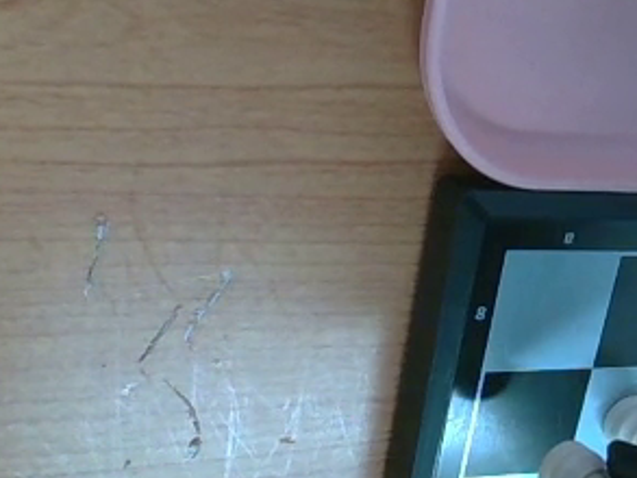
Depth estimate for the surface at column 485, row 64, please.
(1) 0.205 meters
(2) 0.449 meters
(1) 0.205 meters

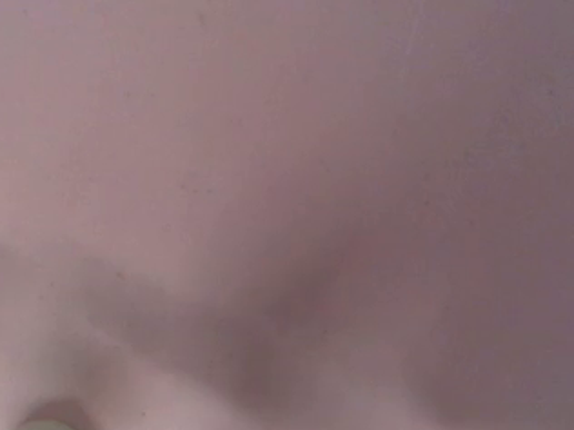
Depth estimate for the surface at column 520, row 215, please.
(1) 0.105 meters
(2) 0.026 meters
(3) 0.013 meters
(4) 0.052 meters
(1) 0.105 meters

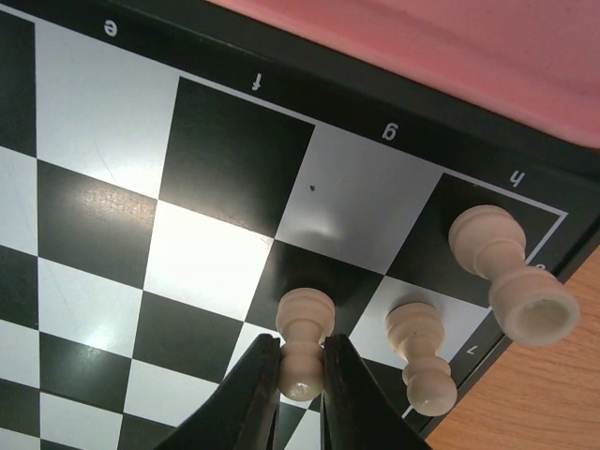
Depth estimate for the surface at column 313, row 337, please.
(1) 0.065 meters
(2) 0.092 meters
(2) 0.092 meters

